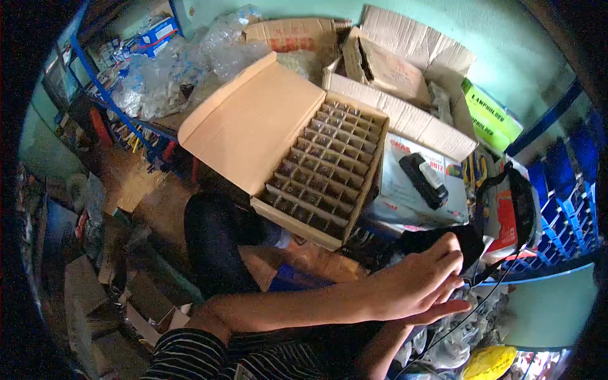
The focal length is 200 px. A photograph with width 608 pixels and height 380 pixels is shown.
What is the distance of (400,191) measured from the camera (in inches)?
11.62

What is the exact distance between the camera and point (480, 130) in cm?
40.0

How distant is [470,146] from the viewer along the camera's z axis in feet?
0.96

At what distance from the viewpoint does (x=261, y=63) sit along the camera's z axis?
283 millimetres

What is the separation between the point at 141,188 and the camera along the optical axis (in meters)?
1.17

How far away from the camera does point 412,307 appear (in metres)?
0.17

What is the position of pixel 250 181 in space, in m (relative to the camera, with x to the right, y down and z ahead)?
(-0.089, -0.019, 0.259)

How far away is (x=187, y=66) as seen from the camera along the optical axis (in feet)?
1.32

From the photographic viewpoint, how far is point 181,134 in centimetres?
21.5

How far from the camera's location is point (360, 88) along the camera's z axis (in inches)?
12.46

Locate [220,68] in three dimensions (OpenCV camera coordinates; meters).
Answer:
(-0.227, -0.307, 0.357)

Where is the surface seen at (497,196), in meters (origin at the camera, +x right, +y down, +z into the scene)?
(0.494, 0.003, 0.349)
